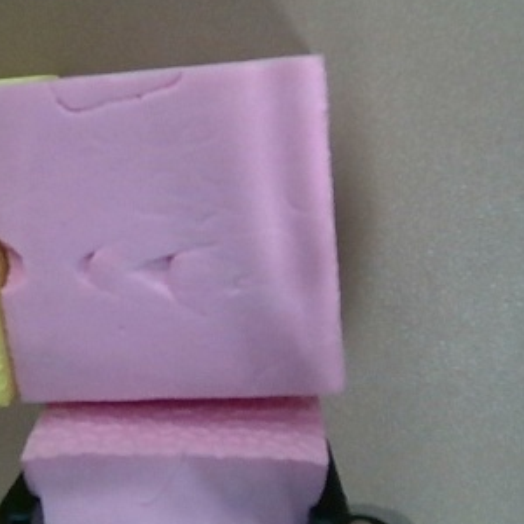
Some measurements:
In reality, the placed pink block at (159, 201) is 5.9cm wide.
